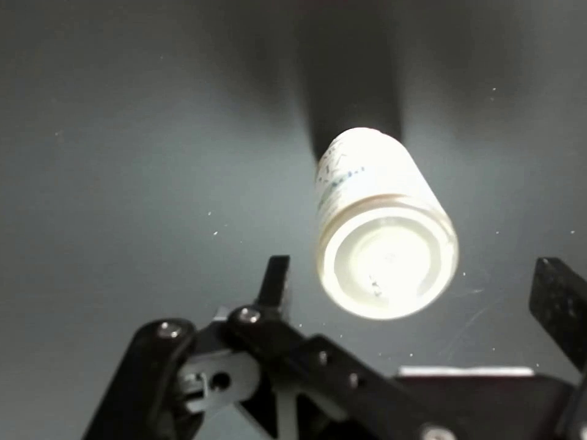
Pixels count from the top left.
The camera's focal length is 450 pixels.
| the bottle @ (386, 245) depth estimate (inches) | 5.9 |
| range to the surface at (407, 202) (inches) | 5.8 |
| distance from camera to the surface at (289, 391) (inches) | 3.7 |
| the surface at (494, 348) camera range (inches) | 11.9 |
| larger camera distance the surface at (524, 360) or the surface at (148, 202) | surface at (524, 360) |
